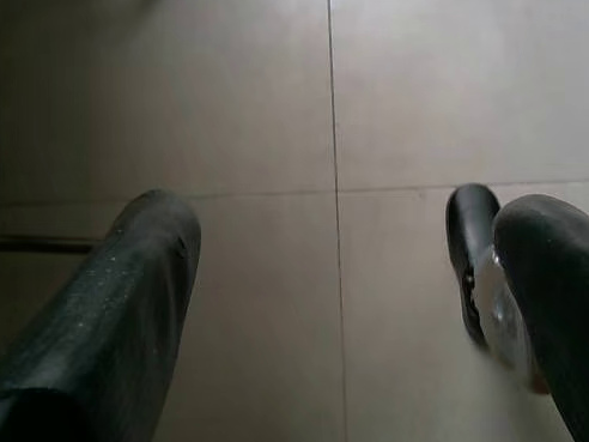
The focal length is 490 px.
What distance is the surface at 474,204 from the camera at?
1: 7.2 in 2: 47.1 in 3: 13.4 in 4: 25.1 in
Answer: 4
From where this photo was taken, how far away is the surface at 325,406?
1: 17.4 in 2: 29.5 in
Answer: 2
Which one is deeper in the image, the surface at 529,284 or the surface at 339,271?
1: the surface at 339,271 2: the surface at 529,284
Answer: 1
